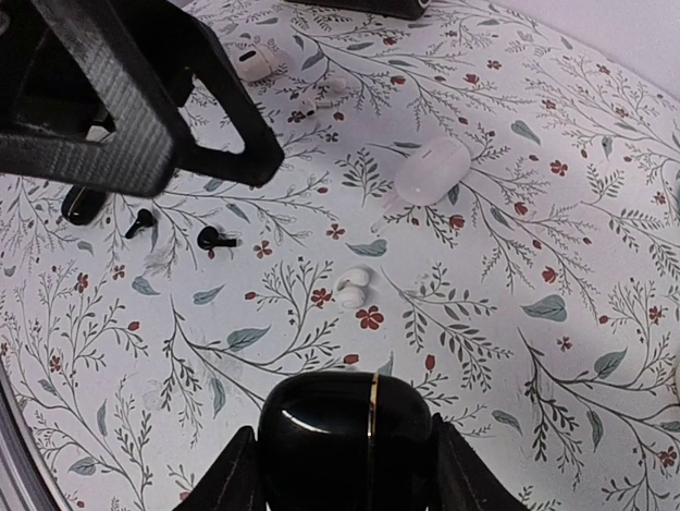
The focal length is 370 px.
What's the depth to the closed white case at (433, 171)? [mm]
About 252mm.
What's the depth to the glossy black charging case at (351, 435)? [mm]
About 74mm.
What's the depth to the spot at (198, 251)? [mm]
About 275mm.
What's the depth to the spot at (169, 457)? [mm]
About 208mm.
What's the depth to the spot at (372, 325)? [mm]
About 234mm.
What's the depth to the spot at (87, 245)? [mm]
About 294mm.
